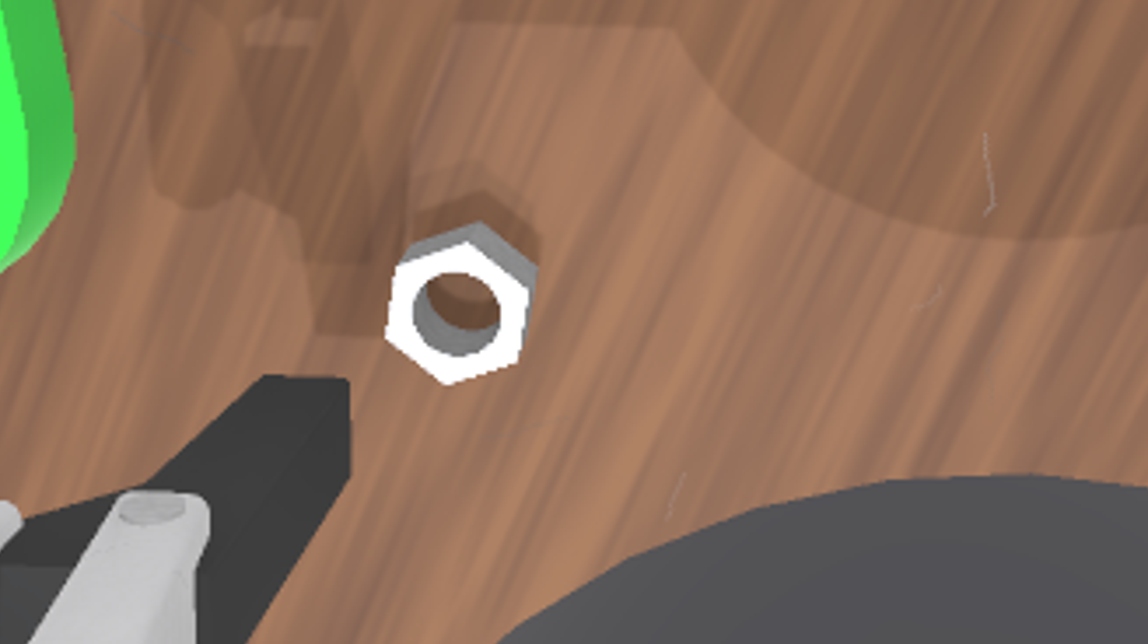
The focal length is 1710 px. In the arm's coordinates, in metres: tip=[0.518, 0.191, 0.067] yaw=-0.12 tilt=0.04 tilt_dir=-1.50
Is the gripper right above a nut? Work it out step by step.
Nut: pixel (432, 330)
Spot straight below the gripper: (892, 375)
Error right in the image ~ -0.046 m
Error up in the image ~ 0.005 m
Image right, in the arm's axes = (cos(yaw), sin(yaw)) = (cos(-0.12), sin(-0.12)) = (0.993, -0.120)
Image up, in the arm's axes = (-sin(yaw), cos(yaw)) = (0.120, 0.993)
Move = error right * image right + error up * image up = -0.046 * (0.993, -0.120) + 0.005 * (0.120, 0.993) = (-0.045, 0.010) m
Target = tip + move = (0.518, 0.191) + (-0.045, 0.010) = (0.473, 0.201) m
Length of the move = sqrt((-0.045)**2 + 0.010**2) = 0.046 m
Lined up (within 0.02 m)? 0.046 >= 0.02, so no
